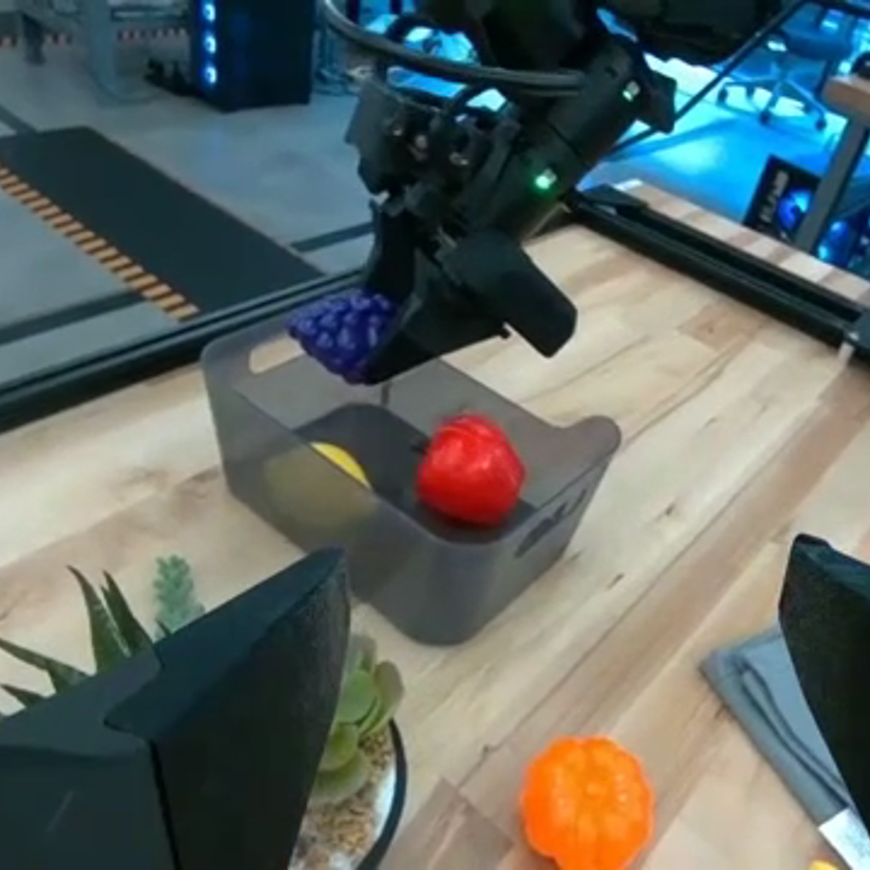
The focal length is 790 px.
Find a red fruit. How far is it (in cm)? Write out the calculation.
Location: (470, 472)
Edge pixels: (447, 521), (496, 424)
Size in pixels = sqrt((496 - 447)^2 + (521 - 424)^2) = 109 px
Real size ≈ 6.0 cm
Distance = focal length * real size / size in pixels = 790 * 6.0 / 109 = 43.5 cm
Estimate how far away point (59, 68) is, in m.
3.717
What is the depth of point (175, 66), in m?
3.650
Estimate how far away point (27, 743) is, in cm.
5.8
